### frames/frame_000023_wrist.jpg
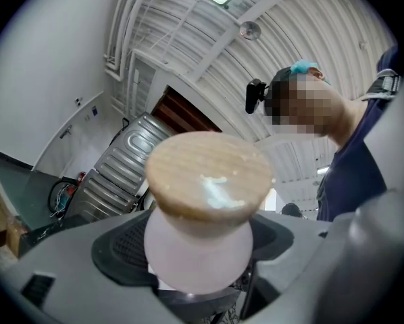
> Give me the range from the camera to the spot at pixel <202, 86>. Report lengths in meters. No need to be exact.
1.4 m
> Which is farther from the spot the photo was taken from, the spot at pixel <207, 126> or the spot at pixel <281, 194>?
the spot at pixel <281, 194>
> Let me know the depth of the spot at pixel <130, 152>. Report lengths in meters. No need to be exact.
0.9 m
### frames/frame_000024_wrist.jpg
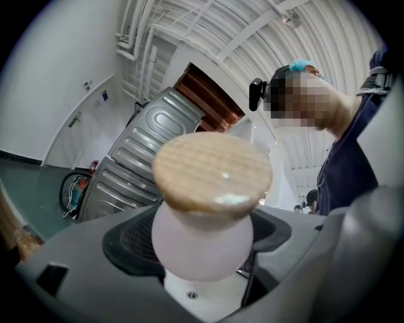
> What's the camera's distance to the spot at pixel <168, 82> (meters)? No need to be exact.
1.4 m
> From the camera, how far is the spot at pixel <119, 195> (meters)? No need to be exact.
0.5 m
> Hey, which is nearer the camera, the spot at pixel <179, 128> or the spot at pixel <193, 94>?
the spot at pixel <179, 128>
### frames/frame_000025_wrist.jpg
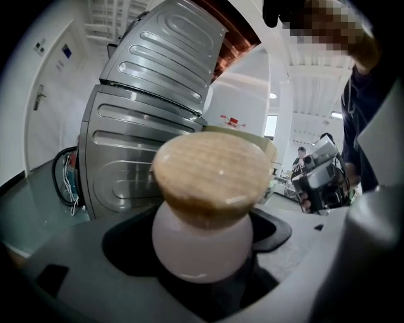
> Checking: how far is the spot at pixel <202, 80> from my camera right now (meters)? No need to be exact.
0.4 m
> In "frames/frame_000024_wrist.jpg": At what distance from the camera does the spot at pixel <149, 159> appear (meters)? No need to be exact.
0.6 m
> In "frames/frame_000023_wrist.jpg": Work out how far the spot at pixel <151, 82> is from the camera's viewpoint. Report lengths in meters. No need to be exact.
1.5 m
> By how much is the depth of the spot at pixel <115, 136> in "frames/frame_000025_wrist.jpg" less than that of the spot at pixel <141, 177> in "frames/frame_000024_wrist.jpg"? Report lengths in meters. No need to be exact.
0.3 m
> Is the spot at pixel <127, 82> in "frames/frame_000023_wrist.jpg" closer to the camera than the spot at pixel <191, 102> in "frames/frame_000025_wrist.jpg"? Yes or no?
no
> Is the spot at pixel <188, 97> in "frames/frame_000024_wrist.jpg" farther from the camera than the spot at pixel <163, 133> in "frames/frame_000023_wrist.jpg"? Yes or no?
yes
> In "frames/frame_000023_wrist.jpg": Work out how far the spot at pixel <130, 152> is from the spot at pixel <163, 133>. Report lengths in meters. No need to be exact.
0.4 m
